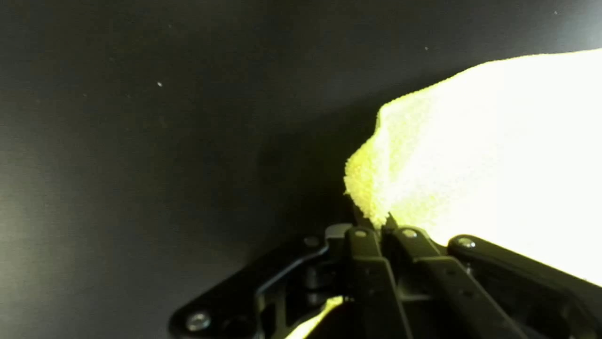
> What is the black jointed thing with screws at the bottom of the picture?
A gripper
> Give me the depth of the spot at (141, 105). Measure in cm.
16.2 centimetres
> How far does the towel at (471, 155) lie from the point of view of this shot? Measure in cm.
18.9 centimetres
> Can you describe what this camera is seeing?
A black mechanical gripper reaches in from the bottom of the view, its jaws at the edge of a pale yellow, fuzzy cloth. The cloth spreads off to the right and looks almost white where the light is strongest. The surface underneath is dark and mostly bare, with a few tiny light specks on it.
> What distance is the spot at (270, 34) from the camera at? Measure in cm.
17.4 centimetres
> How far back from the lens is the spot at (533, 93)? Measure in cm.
19.7 centimetres
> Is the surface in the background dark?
Yes, it's nearly black.
